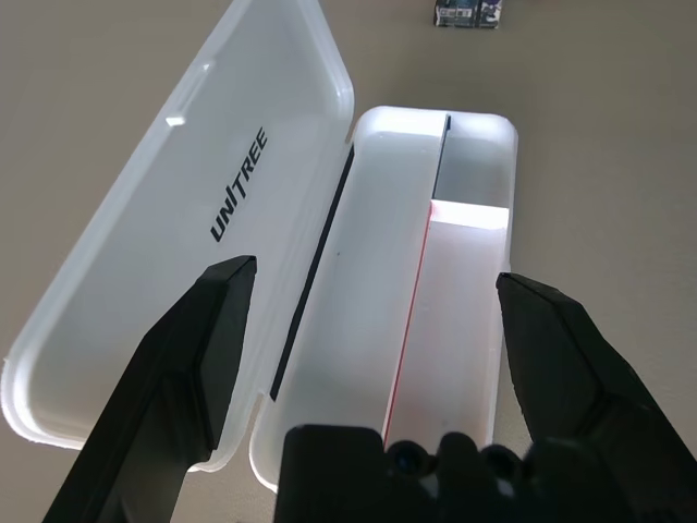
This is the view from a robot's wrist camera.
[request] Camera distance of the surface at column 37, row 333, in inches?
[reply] 3.9 in.
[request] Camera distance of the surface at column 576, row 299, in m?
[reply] 0.189 m.
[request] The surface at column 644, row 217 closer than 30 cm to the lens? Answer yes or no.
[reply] Yes.
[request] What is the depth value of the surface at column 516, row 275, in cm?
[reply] 11.5 cm.
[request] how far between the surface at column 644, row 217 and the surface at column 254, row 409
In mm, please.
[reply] 199 mm.
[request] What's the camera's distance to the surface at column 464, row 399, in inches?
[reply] 6.8 in.
